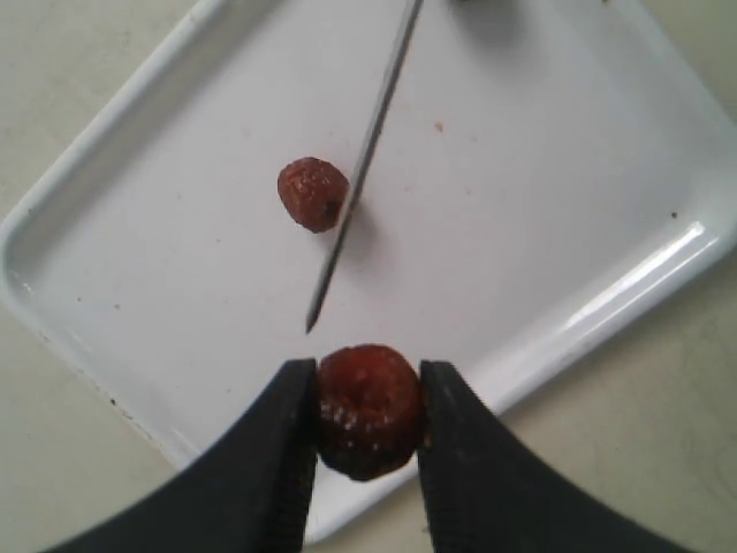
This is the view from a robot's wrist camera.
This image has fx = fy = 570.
distance camera the surface at (151, 327)
[inches]
9.5
Can you tell me whether the surface at (263, 480) or the surface at (104, 98) is closer to the camera?
surface at (263, 480)
distance from camera to the surface at (660, 452), in inches?
9.0
What depth does the camera see the surface at (77, 201) at, in inches?
9.0
